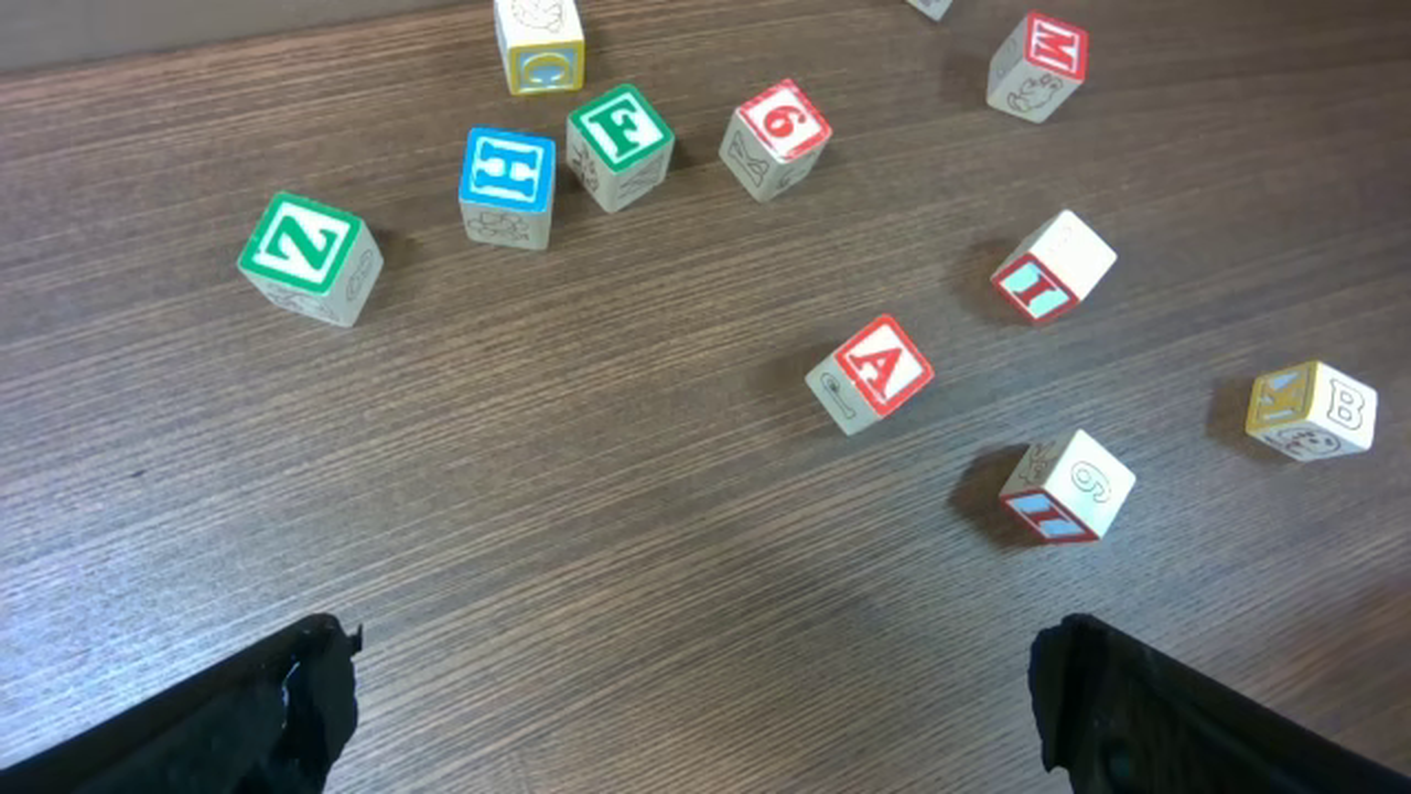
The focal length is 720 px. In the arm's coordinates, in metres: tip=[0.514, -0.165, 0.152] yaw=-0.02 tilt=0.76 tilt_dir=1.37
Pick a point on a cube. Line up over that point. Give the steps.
Cube: pixel (871, 373)
Where the gripper would land: (622, 627)
Gap right in the image ≈ 0.081 m
Gap up in the image ≈ 0.087 m
Image right, in the arm's axes = (cos(yaw), sin(yaw)) = (cos(-0.02), sin(-0.02)) = (1.000, -0.020)
Image up, in the arm's axes = (-sin(yaw), cos(yaw)) = (0.020, 1.000)
Move = gap right * image right + gap up * image up = 0.081 * (1.000, -0.020) + 0.087 * (0.020, 1.000) = (0.083, 0.085) m
New position = tip + move = (0.514, -0.165) + (0.083, 0.085) = (0.597, -0.080) m
Length of the move = sqrt(0.083^2 + 0.085^2) = 0.119 m
Lined up before moving (within 0.02 m)? 0.119 >= 0.02, so no
